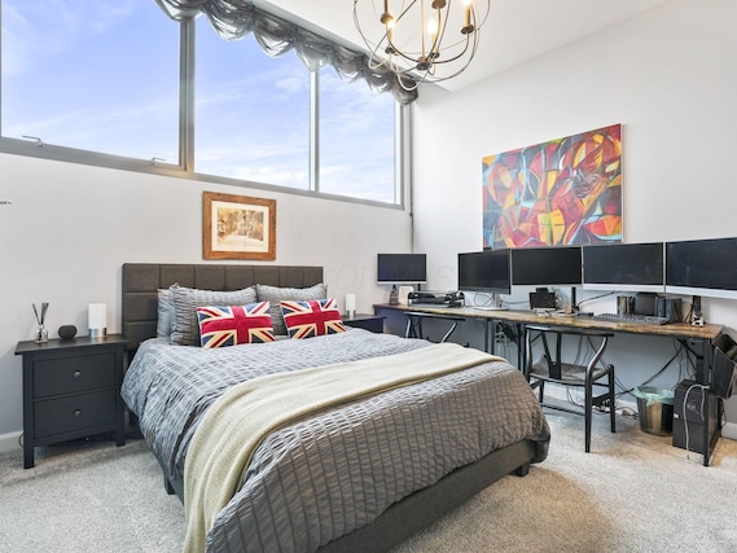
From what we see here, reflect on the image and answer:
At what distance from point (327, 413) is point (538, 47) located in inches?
149

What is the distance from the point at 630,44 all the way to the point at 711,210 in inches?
59.4

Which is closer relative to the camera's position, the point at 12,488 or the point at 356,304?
the point at 12,488

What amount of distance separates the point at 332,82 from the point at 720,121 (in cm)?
348

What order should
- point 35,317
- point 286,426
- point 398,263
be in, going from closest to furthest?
point 286,426 < point 35,317 < point 398,263

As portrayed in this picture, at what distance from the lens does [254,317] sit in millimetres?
2821

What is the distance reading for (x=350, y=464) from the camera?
130 cm

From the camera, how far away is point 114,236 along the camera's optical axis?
2.93m

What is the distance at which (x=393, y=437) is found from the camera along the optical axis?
4.75ft

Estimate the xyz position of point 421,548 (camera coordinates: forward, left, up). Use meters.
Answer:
(1.60, -0.22, -1.11)

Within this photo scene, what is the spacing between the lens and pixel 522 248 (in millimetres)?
3778

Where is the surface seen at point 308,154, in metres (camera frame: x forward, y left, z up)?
(4.20, 0.64, 1.30)

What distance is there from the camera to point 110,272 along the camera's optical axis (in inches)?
115

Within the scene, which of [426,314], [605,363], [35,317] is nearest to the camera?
[35,317]

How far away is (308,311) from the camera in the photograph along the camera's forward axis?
316 centimetres

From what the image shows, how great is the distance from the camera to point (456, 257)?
14.9 ft

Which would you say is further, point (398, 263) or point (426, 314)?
point (398, 263)

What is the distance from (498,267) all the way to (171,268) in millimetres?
2882

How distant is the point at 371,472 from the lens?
135 cm

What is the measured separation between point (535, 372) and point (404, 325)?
206cm

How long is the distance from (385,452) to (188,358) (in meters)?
1.37

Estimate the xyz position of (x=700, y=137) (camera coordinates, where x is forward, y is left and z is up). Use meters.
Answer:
(2.88, -2.45, 1.02)

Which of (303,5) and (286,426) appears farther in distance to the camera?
(303,5)
